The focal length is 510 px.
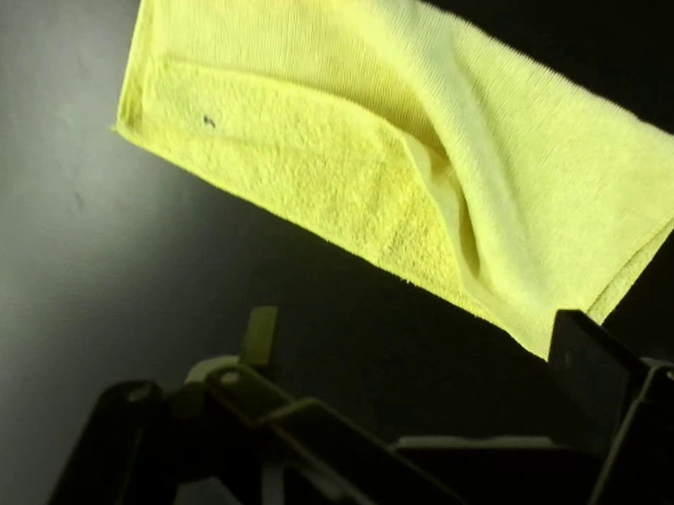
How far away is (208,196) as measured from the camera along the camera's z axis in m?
0.352

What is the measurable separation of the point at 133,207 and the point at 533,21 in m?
0.282

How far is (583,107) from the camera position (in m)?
0.279

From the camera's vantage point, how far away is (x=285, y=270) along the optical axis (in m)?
0.357

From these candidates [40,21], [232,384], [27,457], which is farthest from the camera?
[27,457]

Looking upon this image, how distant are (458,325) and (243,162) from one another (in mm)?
176

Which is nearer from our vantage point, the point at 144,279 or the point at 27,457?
the point at 144,279

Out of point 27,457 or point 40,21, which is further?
point 27,457

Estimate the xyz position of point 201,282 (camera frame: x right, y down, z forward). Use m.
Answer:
(-0.100, 0.022, 0.377)

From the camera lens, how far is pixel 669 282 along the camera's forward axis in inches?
12.37

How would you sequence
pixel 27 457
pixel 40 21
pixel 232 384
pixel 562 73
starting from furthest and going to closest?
pixel 27 457 > pixel 40 21 > pixel 562 73 > pixel 232 384

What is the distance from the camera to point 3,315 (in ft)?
1.410

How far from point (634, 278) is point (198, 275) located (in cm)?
28.4

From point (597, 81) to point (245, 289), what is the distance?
254 millimetres

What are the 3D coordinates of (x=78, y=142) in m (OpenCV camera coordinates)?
(-0.182, -0.078, 0.358)

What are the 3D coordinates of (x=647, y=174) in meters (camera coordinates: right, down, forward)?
(0.167, -0.042, 0.283)

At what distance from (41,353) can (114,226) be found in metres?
0.151

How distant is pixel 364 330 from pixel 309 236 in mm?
75

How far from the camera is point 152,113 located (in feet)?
1.083

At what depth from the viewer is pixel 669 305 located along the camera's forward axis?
1.046ft

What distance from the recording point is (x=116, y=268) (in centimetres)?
38.9

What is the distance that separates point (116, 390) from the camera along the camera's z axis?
106 millimetres

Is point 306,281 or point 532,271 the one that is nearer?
point 532,271
